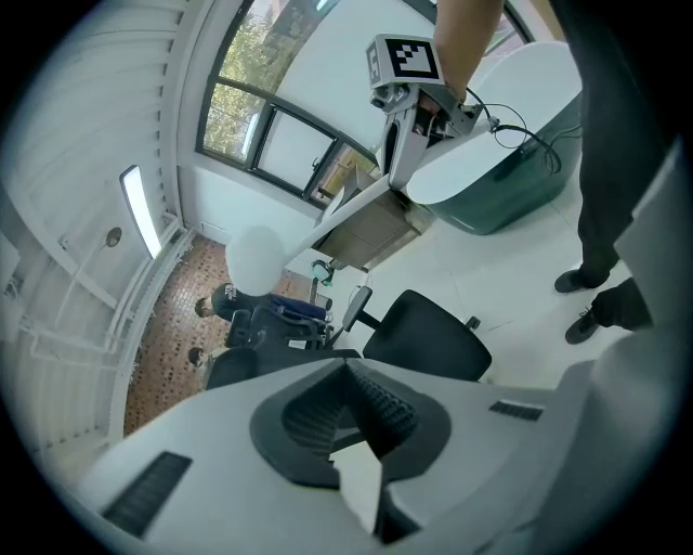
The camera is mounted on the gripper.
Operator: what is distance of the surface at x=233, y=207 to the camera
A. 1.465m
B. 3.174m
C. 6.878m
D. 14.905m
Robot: B
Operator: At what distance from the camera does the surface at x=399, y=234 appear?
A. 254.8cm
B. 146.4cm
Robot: A
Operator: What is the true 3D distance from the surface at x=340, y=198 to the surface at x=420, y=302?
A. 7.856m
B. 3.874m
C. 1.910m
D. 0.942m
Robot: C
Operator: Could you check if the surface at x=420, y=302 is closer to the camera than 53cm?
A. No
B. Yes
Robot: A
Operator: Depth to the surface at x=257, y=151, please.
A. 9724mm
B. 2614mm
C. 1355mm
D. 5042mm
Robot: B
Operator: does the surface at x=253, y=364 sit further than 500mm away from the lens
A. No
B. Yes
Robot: B
